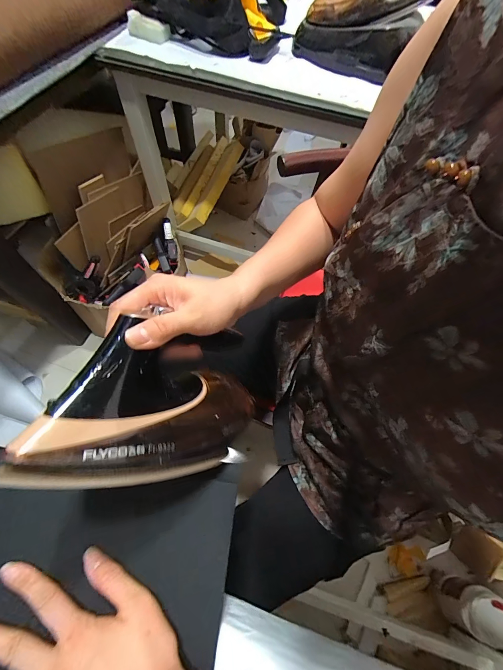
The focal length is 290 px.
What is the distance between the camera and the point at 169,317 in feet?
0.796

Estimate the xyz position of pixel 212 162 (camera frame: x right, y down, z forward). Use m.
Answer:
(-0.158, -0.708, 1.206)

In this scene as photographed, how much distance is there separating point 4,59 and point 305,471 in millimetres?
931

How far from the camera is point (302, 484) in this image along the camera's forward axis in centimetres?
46.6

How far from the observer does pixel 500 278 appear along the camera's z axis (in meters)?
0.153

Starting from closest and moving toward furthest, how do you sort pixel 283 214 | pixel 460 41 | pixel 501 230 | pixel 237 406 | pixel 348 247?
pixel 501 230 → pixel 460 41 → pixel 348 247 → pixel 237 406 → pixel 283 214

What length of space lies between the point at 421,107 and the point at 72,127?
37.07 inches

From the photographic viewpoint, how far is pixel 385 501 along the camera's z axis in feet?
1.395

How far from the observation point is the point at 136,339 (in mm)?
223

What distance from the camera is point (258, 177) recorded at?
52.07 inches

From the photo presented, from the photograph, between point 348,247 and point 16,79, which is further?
point 16,79

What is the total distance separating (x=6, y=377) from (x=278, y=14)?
4.663ft

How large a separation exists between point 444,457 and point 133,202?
111.1 cm

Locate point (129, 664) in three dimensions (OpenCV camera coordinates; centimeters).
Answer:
(-8.7, 23.6, 21.0)

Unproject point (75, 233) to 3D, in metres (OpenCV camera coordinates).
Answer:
(-0.530, -0.306, 0.886)

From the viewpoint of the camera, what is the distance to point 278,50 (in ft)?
2.308

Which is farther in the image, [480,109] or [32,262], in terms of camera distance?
[32,262]

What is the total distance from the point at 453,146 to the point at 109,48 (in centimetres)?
89.4

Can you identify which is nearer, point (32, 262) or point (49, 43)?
point (49, 43)

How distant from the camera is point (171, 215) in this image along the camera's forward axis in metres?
1.171

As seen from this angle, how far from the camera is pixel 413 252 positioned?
0.694 feet

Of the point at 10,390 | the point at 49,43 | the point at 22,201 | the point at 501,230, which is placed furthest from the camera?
the point at 10,390

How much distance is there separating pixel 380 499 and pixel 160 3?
3.826 feet
